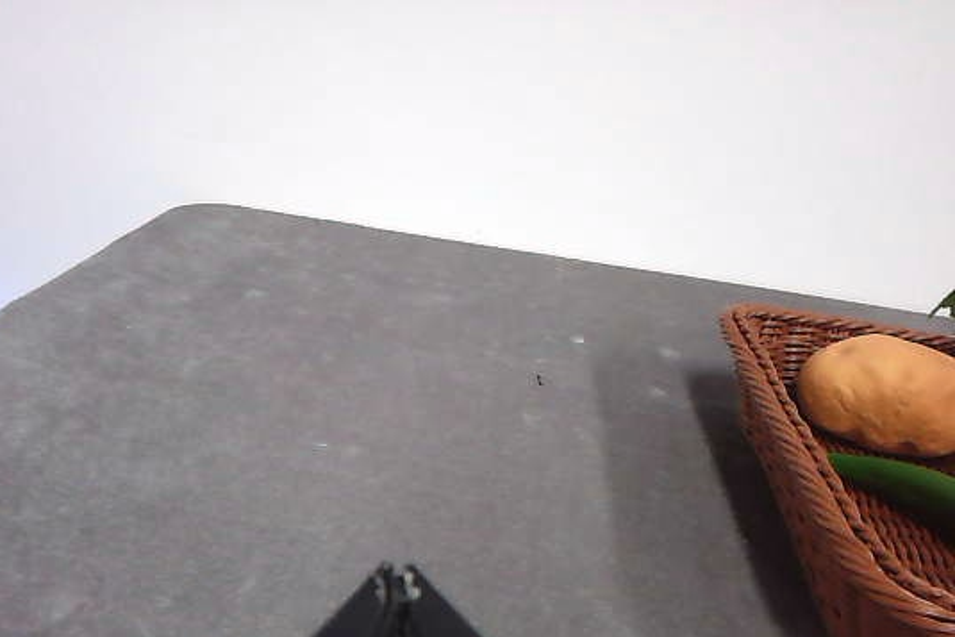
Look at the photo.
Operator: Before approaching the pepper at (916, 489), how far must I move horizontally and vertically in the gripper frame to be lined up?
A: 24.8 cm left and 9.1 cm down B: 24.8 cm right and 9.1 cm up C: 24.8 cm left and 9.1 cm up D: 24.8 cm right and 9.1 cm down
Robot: D
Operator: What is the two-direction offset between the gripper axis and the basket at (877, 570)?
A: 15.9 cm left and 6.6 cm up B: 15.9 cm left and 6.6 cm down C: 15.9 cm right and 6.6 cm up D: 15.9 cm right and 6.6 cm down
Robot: D
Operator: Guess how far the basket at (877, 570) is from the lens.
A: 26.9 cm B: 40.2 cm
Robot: A
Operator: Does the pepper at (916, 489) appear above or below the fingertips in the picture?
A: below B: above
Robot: B
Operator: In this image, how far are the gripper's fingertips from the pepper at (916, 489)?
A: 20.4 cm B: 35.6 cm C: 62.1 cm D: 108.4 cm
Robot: B
